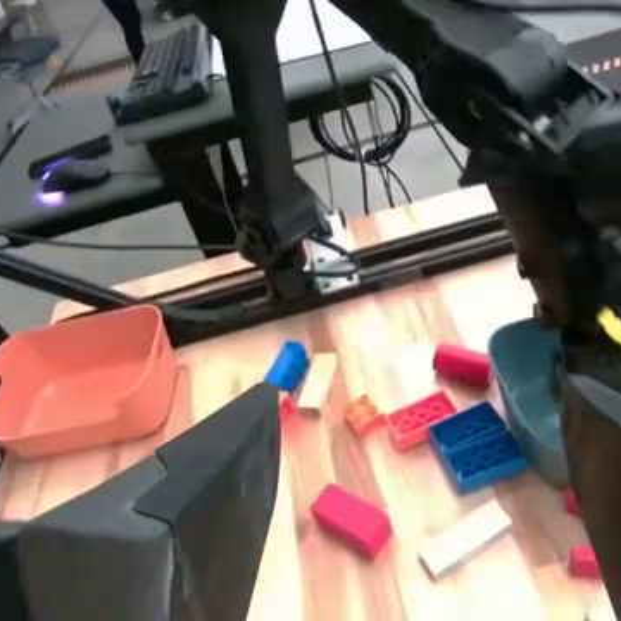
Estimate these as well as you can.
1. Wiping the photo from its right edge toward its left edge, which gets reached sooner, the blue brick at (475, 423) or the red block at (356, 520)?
the blue brick
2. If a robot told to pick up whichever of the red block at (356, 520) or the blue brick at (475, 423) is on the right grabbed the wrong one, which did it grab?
the red block
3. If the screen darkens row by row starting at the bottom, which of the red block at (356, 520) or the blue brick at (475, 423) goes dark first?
the red block
